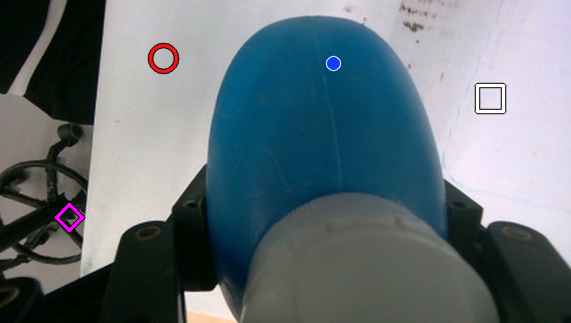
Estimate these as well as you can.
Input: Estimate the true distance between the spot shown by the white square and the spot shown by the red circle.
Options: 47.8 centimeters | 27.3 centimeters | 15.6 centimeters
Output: 27.3 centimeters
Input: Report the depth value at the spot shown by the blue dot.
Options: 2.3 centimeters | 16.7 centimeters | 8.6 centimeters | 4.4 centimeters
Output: 8.6 centimeters
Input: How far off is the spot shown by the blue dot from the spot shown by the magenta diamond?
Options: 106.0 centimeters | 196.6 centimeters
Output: 106.0 centimeters
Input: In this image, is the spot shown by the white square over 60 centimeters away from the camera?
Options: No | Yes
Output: No
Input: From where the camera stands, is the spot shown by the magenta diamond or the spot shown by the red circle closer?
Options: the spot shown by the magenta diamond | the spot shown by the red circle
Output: the spot shown by the red circle
